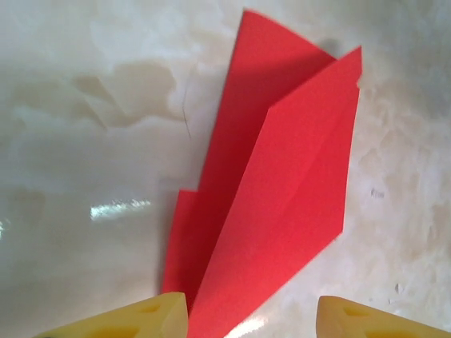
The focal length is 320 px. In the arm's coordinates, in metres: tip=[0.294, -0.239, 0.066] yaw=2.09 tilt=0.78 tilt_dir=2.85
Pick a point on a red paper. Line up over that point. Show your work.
Red paper: at (265, 209)
Spot straight below the gripper: (182, 277)
Gap right in the image ≈ 0.042 m
Gap up in the image ≈ 0.030 m
Image right, in the arm's axes = (cos(yaw), sin(yaw)) = (cos(2.09), sin(2.09)) = (-0.496, 0.868)
Image up, in the arm's axes = (-sin(yaw), cos(yaw)) = (-0.868, -0.496)
Move = gap right * image right + gap up * image up = 0.042 * (-0.496, 0.868) + 0.030 * (-0.868, -0.496) = (-0.047, 0.022) m
New position = tip + move = (0.294, -0.239) + (-0.047, 0.022) = (0.247, -0.217) m
Length of the move = sqrt((-0.047)^2 + 0.022^2) = 0.052 m
Lined up before the move (within 0.02 m)? 0.052 >= 0.02, so no
